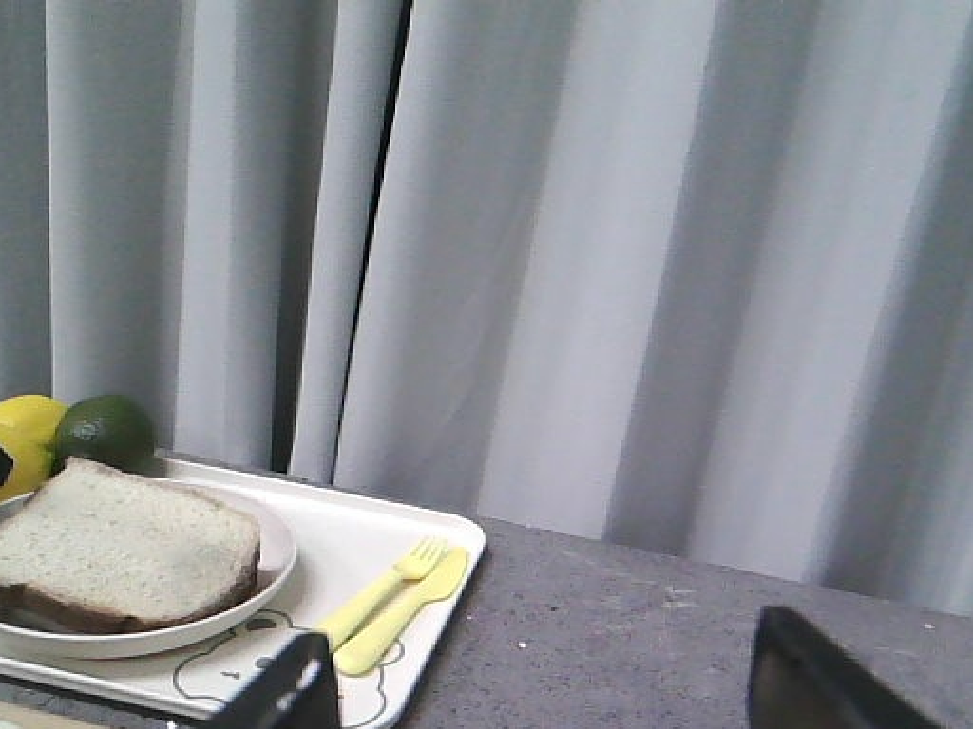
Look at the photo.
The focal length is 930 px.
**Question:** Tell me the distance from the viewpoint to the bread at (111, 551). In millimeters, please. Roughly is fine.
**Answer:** The depth at the bread at (111, 551) is 520 millimeters.

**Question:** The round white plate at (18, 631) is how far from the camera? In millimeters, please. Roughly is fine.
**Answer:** Looking through the camera, the round white plate at (18, 631) is about 470 millimeters away.

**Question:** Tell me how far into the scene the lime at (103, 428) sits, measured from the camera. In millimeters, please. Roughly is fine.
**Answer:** The lime at (103, 428) lies at roughly 650 millimeters from the camera.

